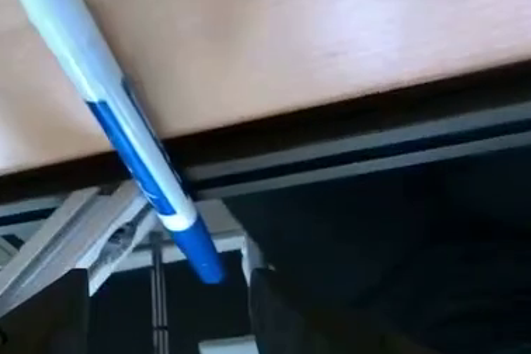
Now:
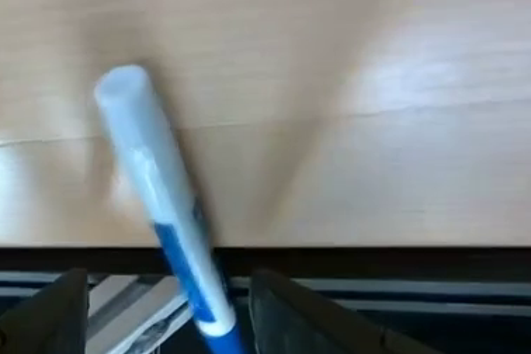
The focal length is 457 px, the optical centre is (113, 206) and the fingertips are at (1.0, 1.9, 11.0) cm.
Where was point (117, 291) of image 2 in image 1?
[78, 207]
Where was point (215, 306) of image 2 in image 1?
[172, 197]
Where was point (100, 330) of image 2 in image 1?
[65, 247]
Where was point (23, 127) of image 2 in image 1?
out of view
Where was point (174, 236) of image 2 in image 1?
[110, 115]
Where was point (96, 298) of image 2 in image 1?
[59, 219]
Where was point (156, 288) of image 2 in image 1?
[115, 195]
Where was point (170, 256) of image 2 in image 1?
[115, 143]
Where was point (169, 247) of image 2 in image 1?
[110, 132]
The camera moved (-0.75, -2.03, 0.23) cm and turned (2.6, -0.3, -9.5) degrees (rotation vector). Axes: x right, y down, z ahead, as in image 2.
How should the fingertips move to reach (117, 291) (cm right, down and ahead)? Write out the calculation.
Same point in image 1: (78, 207)
Lens distortion: small
Without the rotation = (78, 207) rotated by (-2.6, 0.3, 9.5) degrees = (79, 222)
Disparity in y = 222 - 291 = -69 px
Pixels from centre = 222 - 206 = 16 px
Depth = (focal length * move down - pixels from centre * move ahead) / disparity = (457 * (-2.03) - 16 * 0.23) / (-69) = (-927.71 - 3.68) / (-69) = -931.39 / (-69) = 13.5 cm
Right of the camera = (x - centre x) * depth / focal length = (117 - 113) * 13.5 / 457 = 0.1 cm
Down from the camera = (y - centre y) * depth / focal length = (291 - 206) * 13.5 / 457 = 2.5 cm
From the fingertips = (right, down, depth) - fingertips = (0.1, 2.5, 13.5) - (1.0, 1.9, 11.0) = (-0.9, 0.6, 2.5) cm
Between the fingers? no
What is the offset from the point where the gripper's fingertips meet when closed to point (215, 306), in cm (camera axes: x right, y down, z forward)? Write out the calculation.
Same point in image 1: (172, 197)
Lens distortion: small
Without the rotation = (172, 197) rotated by (-2.6, 0.3, 9.5) degrees = (173, 228)
Disparity in y = 228 - 306 = -78 px
Pixels from centre = 228 - 206 = 22 px
Depth = (focal length * move down - pixels from centre * move ahead) / disparity = (457 * (-2.03) - 22 * 0.23) / (-78) = (-927.71 - 5.06) / (-78) = -932.77 / (-78) = 12.0 cm
Right of the camera = (x - centre x) * depth / focal length = (215 - 113) * 12.0 / 457 = 2.7 cm
Down from the camera = (y - centre y) * depth / focal length = (306 - 206) * 12.0 / 457 = 2.6 cm
From the fingertips = (right, down, depth) - fingertips = (2.7, 2.6, 12.0) - (1.0, 1.9, 11.0) = (1.7, 0.7, 1.0) cm
Between the fingers? maybe
